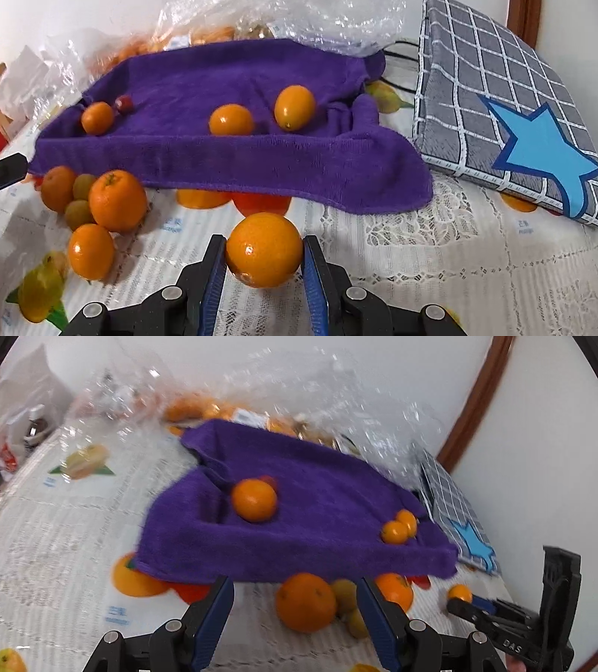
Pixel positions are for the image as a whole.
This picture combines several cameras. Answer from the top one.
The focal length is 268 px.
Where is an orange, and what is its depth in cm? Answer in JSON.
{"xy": [264, 248], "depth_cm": 10.4}
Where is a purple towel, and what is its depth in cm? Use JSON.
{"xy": [230, 78], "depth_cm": 29.9}
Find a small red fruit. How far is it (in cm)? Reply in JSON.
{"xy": [125, 103], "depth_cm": 27.1}
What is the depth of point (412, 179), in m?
0.148
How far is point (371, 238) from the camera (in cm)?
14.2
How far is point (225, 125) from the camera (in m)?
0.193
